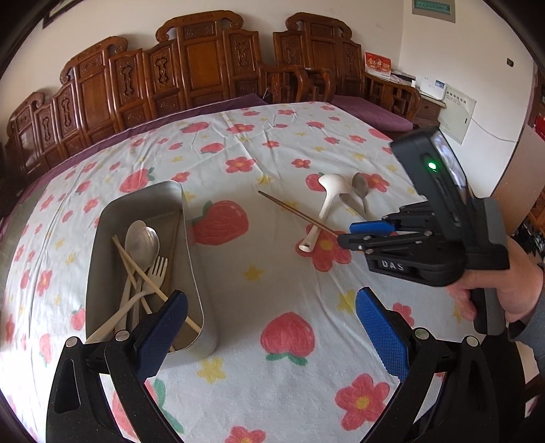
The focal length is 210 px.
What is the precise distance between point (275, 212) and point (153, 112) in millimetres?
1164

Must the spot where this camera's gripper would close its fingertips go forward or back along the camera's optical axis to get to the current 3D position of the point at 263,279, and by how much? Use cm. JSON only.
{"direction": "forward", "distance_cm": 8.4}

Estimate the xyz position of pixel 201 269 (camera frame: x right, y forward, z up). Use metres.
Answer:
(-0.076, 0.214, -0.040)

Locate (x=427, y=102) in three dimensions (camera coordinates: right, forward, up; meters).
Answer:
(1.128, 0.984, 0.943)

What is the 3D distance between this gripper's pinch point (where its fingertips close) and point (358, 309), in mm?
56

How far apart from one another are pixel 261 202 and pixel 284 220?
4.6cm

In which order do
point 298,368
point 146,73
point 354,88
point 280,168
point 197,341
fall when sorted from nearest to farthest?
1. point 197,341
2. point 298,368
3. point 280,168
4. point 146,73
5. point 354,88

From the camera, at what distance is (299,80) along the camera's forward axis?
645 mm

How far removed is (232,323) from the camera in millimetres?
184

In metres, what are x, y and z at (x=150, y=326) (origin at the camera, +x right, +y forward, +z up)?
(-0.053, 0.073, -0.041)

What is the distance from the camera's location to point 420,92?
3.541ft

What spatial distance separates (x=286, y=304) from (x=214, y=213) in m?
0.156

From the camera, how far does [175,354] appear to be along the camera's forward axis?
12.0cm

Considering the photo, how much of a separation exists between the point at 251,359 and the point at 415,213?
8.57 inches

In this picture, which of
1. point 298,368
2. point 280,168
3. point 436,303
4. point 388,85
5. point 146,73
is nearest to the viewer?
point 298,368

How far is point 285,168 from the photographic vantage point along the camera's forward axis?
348 millimetres

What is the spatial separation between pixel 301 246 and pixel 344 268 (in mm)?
55

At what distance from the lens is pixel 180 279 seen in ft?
0.695

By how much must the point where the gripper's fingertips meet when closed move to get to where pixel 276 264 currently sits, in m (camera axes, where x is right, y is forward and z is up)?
(0.005, 0.097, 0.000)

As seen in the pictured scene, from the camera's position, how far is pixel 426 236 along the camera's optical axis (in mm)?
137

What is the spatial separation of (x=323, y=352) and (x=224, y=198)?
238 millimetres

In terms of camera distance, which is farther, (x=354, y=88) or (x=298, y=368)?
(x=354, y=88)

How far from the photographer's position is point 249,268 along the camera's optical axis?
0.224 meters

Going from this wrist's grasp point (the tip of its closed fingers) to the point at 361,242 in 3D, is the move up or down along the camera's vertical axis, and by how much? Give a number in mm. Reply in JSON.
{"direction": "up", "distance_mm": 24}

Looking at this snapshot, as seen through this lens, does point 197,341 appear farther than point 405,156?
Yes

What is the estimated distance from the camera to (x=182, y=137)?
45.3 cm

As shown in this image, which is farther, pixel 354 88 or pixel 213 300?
pixel 354 88
